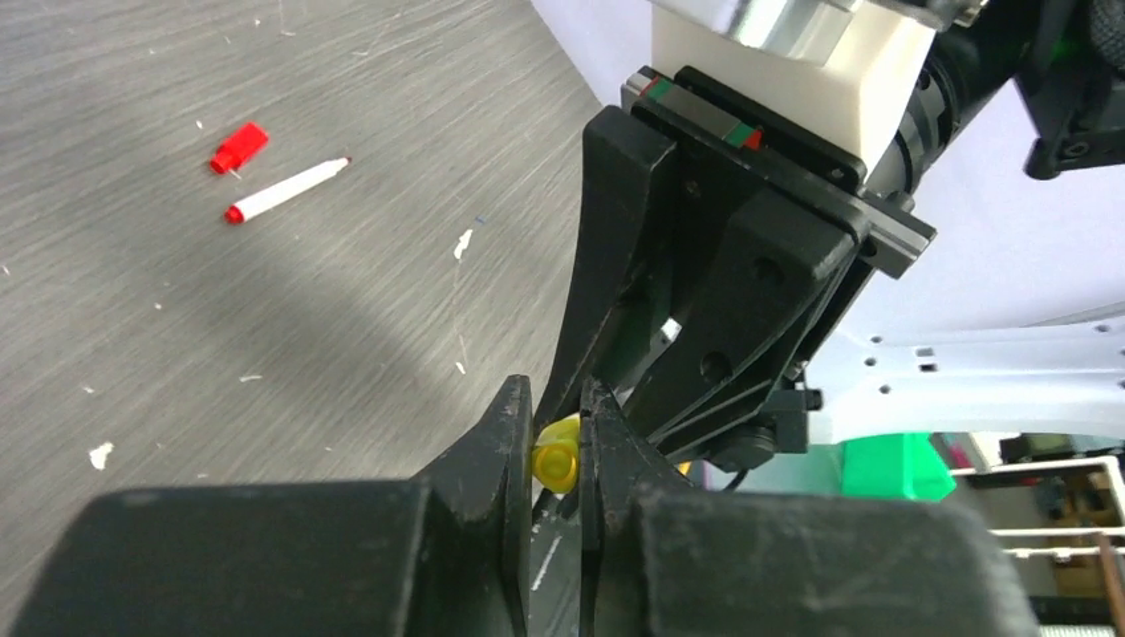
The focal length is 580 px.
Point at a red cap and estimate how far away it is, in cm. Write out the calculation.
Position in the image: (240, 147)
Edges: (213, 171), (262, 128)
Apparent size = √((262 - 213)² + (171 - 128)²) = 65 px
True size ≈ 3.5 cm
Depth = focal length · true size / apparent size = 580 · 3.5 / 65 = 31.2 cm
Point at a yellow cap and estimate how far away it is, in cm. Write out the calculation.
Position in the image: (555, 455)
Edges: (554, 492), (557, 421)
Apparent size = √((557 - 554)² + (492 - 421)²) = 71 px
True size ≈ 1.7 cm
Depth = focal length · true size / apparent size = 580 · 1.7 / 71 = 13.9 cm
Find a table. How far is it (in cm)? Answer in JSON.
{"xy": [200, 333], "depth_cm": 26.7}
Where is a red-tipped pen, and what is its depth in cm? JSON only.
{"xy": [285, 190], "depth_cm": 31.2}
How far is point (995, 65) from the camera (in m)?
0.165
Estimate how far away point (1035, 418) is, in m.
0.308
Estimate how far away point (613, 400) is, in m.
0.122
